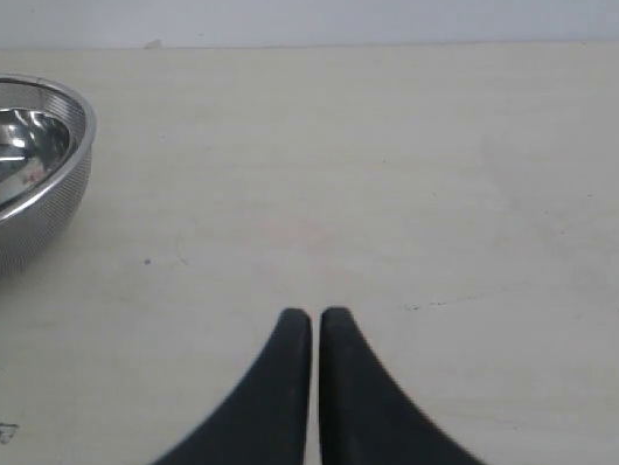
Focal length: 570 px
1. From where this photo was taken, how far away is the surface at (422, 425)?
7.5 cm
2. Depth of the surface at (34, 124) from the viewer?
41.1 cm
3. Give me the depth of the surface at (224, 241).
39.7 cm
